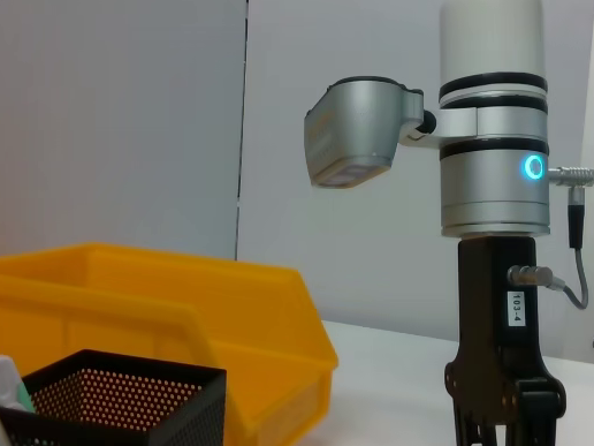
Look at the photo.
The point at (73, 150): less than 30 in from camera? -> Yes.
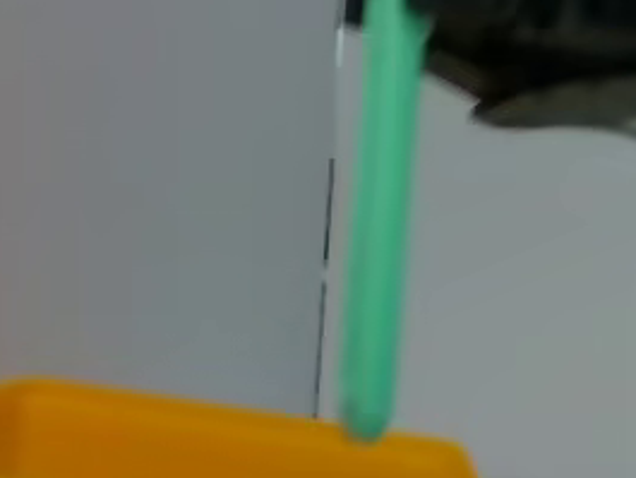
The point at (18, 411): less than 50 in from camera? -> Yes.
